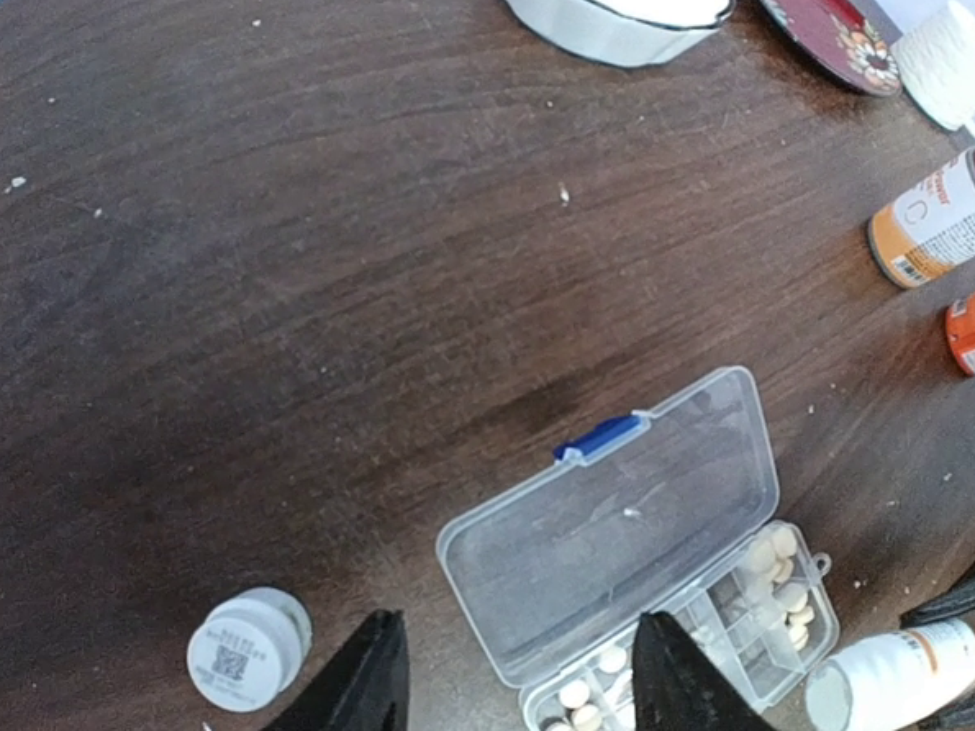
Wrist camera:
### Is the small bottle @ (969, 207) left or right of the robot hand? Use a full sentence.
The side of the gripper that the small bottle @ (969, 207) is on is the right.

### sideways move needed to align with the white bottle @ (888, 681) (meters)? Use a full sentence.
Seen from the wrist camera, the white bottle @ (888, 681) is offset from the fingertips by 0.106 meters right.

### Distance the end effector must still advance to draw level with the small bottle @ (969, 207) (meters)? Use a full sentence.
Projected onto the approach axis, the distance from the fingertips to the small bottle @ (969, 207) comes to 0.164 meters.

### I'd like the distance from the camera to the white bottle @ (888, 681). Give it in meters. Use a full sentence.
The white bottle @ (888, 681) lies at roughly 0.114 meters from the camera.

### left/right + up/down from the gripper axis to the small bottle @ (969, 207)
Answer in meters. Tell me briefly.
Move 0.231 meters right and 0.068 meters up.

